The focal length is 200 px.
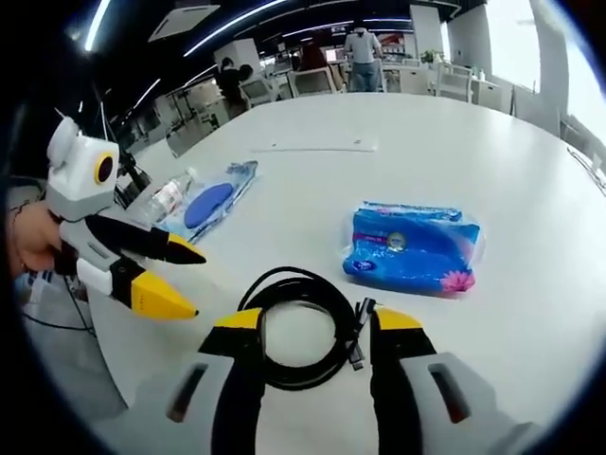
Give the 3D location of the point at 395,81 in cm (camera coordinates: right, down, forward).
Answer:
(123.3, -207.6, 229.4)

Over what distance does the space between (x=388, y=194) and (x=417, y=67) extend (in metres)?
3.159

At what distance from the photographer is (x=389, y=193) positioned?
256 millimetres

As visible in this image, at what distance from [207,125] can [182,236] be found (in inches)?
193.34

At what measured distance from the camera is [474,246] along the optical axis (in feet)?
0.476

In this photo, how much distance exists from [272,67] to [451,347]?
4094 millimetres

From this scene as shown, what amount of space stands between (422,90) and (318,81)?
160.0 centimetres

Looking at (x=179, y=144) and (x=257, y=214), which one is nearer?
(x=257, y=214)

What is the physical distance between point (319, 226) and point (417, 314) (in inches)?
5.84

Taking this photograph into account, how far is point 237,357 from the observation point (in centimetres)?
6.2

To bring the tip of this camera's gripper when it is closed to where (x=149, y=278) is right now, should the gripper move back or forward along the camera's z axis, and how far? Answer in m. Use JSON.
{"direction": "back", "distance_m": 0.028}

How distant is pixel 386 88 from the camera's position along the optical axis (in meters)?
2.341

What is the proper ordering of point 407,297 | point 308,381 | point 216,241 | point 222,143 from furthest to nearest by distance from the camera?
point 222,143 → point 216,241 → point 407,297 → point 308,381

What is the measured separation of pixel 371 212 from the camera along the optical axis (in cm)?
18.6

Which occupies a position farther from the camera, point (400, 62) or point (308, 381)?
point (400, 62)

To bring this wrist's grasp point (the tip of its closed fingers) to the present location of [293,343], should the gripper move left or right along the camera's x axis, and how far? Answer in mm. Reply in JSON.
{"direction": "left", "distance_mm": 29}

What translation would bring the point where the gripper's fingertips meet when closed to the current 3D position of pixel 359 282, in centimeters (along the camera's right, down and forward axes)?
(3.2, 0.3, 5.2)

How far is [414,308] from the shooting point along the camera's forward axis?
0.148 meters

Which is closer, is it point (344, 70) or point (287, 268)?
point (287, 268)

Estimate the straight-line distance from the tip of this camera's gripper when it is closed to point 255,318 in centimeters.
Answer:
5.4

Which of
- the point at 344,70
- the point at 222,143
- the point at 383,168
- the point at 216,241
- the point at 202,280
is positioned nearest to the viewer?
the point at 202,280

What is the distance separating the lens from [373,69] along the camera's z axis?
1.942m

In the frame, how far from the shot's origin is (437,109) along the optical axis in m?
0.496

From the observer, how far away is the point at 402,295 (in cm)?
16.0

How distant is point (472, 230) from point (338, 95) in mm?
860

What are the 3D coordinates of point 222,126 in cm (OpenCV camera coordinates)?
(-43.6, -45.3, 82.2)

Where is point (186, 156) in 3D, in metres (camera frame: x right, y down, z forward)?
(-0.488, -0.243, 0.629)
